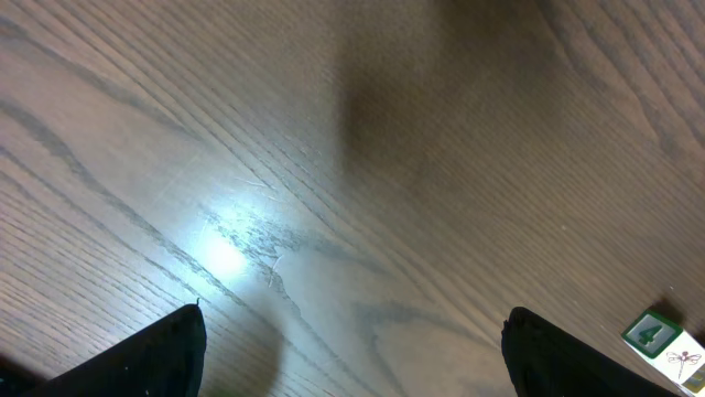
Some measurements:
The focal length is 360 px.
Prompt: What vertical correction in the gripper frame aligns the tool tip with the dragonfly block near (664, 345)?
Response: Down by 4.8 inches

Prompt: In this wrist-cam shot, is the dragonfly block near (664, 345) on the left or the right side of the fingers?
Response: Right

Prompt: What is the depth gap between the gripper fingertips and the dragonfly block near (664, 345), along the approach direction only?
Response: About 4.0 inches

